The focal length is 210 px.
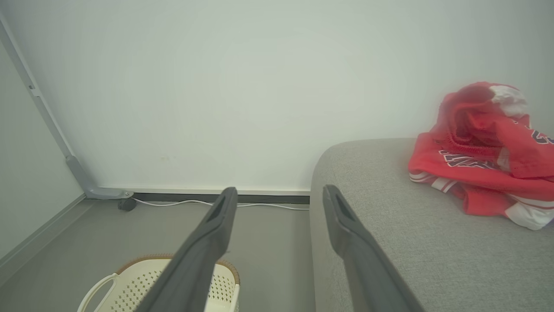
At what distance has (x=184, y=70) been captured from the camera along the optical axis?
650mm

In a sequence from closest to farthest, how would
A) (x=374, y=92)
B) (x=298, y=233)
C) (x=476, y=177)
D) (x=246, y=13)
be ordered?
(x=476, y=177) → (x=246, y=13) → (x=374, y=92) → (x=298, y=233)

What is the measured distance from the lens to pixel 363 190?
0.372m

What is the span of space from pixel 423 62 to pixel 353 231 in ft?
2.316

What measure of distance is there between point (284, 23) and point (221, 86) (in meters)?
0.252

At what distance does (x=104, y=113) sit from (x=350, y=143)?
2.757 ft

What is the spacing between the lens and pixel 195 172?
86.2 centimetres

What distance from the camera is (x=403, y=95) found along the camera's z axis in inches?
24.94

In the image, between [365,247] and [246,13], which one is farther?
[246,13]

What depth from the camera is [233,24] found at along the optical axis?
57.4cm

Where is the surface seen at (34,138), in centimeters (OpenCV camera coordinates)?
(-83.9, -11.8, 70.7)

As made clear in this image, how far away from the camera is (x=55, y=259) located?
697mm

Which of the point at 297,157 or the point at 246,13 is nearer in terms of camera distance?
the point at 246,13

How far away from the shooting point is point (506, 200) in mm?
259

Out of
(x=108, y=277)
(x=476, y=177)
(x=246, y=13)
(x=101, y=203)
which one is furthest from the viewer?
(x=101, y=203)

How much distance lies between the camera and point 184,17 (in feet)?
1.881

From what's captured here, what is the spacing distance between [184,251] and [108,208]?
1110 mm

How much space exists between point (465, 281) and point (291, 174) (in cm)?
64.3

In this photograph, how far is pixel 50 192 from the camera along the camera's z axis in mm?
762

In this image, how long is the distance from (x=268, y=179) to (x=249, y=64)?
41.7 cm

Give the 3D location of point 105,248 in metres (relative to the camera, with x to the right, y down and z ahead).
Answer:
(-0.595, 0.267, 0.733)

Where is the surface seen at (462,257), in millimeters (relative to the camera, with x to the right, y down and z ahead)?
(212, 96, 234)
